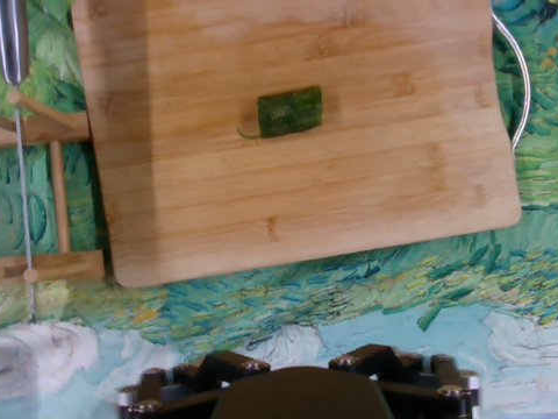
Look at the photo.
Q: Find the distance between point (11, 276) and the camera. (in centimetres) Roughly is fine. Leave out the unit.
A: 40
Q: If I'm looking through this camera, how far away is point (236, 94), in centimetres? Roughly is fine. Leave out the unit.
A: 43
Q: Quick sanity check: point (12, 343) more than 20 cm out from the camera? Reply YES or NO.
A: YES
Q: How far is point (236, 94) to point (12, 343), in centimetres? Roughly is fine. Leave out the unit.
A: 28
Q: What's the z-distance of point (85, 204) from the camera, in centimetres? Roughly is fine. Leave out the unit.
A: 45
